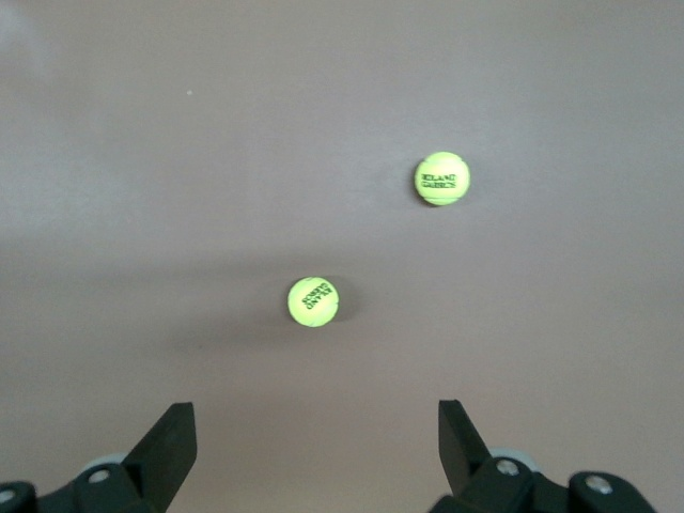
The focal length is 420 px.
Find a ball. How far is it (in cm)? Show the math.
Pixel: (442, 175)
Opposite edges: (423, 197), (462, 159)
Apparent span = sqrt((462 - 423)^2 + (197 - 159)^2) = 54 px
Real span: about 6.8 cm
Distance from the camera = focal length * real span / apparent span = 420 * 6.8 / 54 = 52.9 cm
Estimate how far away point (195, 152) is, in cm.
57.8
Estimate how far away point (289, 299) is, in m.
0.56
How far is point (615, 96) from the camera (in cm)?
55.9
